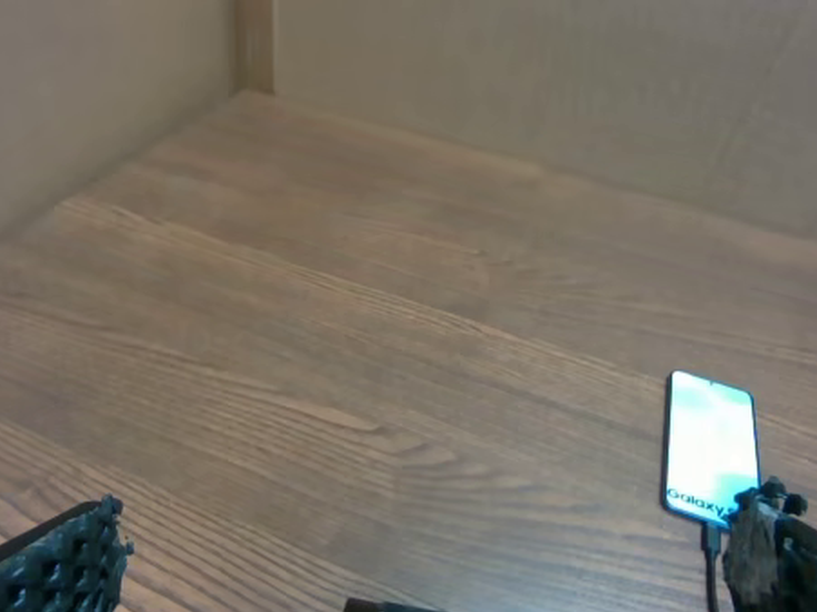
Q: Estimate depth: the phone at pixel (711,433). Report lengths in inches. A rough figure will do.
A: 20
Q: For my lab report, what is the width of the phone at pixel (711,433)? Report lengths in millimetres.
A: 81
